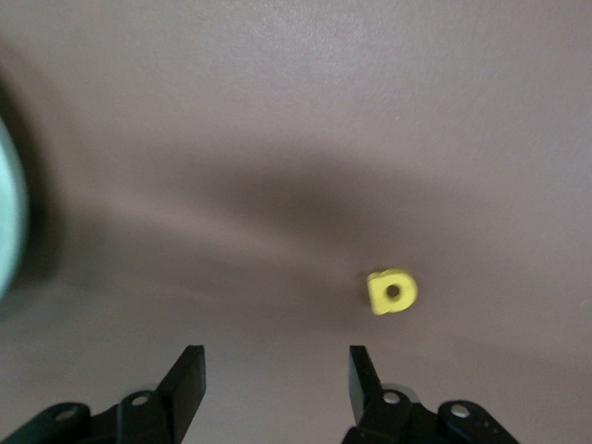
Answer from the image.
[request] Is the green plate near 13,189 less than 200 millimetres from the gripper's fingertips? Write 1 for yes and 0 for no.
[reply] 1
